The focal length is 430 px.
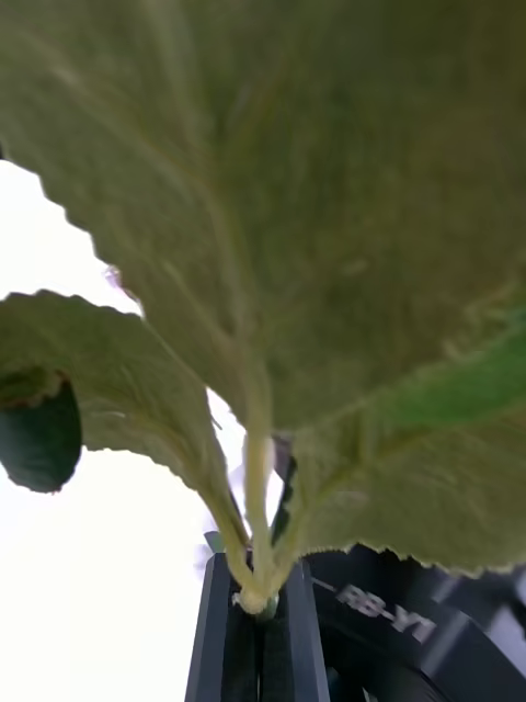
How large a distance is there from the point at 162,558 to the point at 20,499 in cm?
16.5

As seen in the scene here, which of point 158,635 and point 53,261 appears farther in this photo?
point 53,261

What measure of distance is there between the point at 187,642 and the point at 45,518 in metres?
0.191

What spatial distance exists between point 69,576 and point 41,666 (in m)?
0.068

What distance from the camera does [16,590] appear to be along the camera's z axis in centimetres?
34.5

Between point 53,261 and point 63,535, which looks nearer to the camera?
point 63,535

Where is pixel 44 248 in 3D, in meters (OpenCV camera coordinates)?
(-0.314, -0.149, 0.620)

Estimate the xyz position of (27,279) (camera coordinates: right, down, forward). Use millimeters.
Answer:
(-304, -94, 558)

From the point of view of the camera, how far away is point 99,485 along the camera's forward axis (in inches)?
18.11

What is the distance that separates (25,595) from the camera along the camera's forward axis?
34.8 centimetres

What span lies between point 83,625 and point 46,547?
74 mm

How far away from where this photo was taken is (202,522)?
54.3 centimetres

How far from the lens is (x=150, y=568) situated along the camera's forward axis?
44.9 centimetres

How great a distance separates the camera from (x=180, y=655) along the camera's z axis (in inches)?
16.43

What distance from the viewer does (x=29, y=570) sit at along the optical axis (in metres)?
0.360

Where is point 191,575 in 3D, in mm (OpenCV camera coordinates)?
(-79, 253, 483)

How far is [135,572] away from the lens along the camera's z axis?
1.423 feet

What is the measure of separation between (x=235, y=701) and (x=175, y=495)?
1.605 feet

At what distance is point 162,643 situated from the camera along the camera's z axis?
0.411 metres

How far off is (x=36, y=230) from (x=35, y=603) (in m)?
0.495
